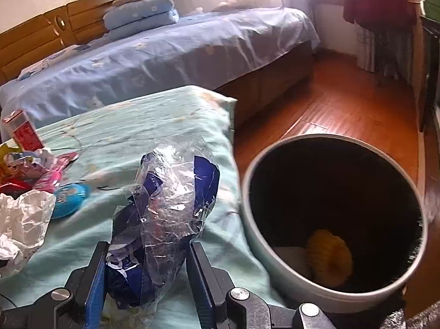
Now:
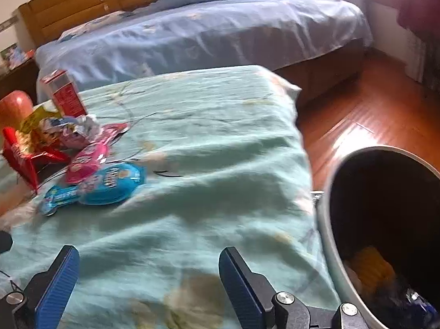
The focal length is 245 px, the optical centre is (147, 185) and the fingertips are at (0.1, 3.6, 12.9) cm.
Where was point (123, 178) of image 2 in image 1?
[72, 195]
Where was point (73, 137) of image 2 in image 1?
[33, 168]
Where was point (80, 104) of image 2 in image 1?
[37, 140]
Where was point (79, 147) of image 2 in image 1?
[38, 176]
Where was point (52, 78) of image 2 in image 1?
[12, 118]
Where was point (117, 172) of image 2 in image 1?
[67, 191]
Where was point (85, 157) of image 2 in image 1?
[43, 183]
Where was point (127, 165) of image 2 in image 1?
[75, 185]
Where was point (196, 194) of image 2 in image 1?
[130, 200]
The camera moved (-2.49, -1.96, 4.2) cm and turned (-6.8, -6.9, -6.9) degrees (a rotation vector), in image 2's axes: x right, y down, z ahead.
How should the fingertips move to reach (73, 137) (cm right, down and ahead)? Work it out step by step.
In image 1: (33, 168)
Lens distortion: too large to triangulate
Depth by eye ≈ 26.0 cm
Right of the camera ≈ -8.1 cm
Down from the camera ≈ -5.3 cm
Offset = (right, down, depth) - fingertips = (-8.1, -5.3, 26.0) - (0.1, 3.6, 12.9) = (-8.2, -8.9, 13.1) cm
Would closing now pinch that exact spot? no
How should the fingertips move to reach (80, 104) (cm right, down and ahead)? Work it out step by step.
In image 1: (37, 140)
Lens distortion: too large to triangulate
Depth by eye ≈ 31.6 cm
Right of the camera ≈ -9.2 cm
Down from the camera ≈ -11.2 cm
Offset = (right, down, depth) - fingertips = (-9.2, -11.2, 31.6) - (0.1, 3.6, 12.9) = (-9.3, -14.8, 18.7) cm
Would closing now pinch that exact spot? no
